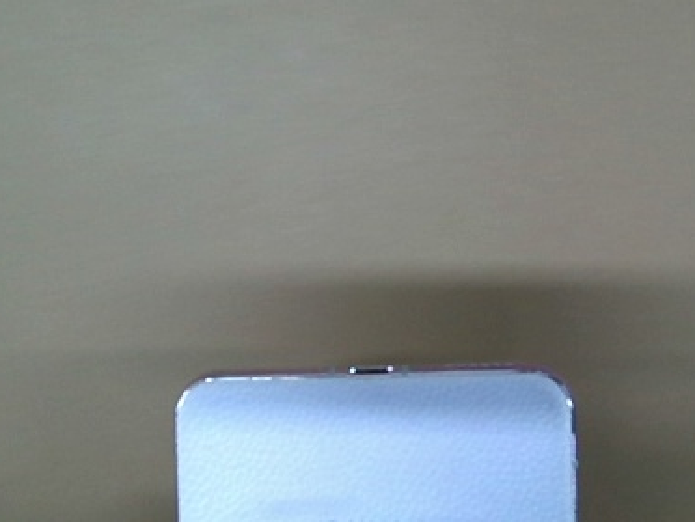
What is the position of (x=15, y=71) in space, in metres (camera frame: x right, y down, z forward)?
(-0.092, -0.052, 0.214)

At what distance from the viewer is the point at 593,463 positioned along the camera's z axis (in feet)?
0.693

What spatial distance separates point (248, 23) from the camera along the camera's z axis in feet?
0.683

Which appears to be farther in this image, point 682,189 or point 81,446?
point 81,446

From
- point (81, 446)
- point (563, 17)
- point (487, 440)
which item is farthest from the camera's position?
point (81, 446)

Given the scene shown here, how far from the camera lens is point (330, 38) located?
207 millimetres

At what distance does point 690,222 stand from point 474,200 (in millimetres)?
64

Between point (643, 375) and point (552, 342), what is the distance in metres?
0.030

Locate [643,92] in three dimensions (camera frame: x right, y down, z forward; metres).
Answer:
(0.085, -0.049, 0.201)

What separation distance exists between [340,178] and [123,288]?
70 millimetres

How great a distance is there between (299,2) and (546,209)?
9.1cm

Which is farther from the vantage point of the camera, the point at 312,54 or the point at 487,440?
the point at 312,54

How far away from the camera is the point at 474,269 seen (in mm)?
209

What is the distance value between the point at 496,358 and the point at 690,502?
3.03 inches

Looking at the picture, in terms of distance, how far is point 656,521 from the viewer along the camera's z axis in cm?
21.2

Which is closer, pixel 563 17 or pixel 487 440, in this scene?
pixel 487 440

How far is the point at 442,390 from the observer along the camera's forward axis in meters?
0.128

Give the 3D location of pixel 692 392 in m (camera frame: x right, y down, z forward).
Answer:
(0.105, 0.040, 0.207)

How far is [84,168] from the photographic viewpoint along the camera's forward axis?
0.215m

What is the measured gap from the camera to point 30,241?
0.218 m

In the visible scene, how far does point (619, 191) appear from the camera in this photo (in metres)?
0.204

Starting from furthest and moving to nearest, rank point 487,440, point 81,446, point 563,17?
point 81,446
point 563,17
point 487,440

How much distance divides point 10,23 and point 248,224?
8.5cm
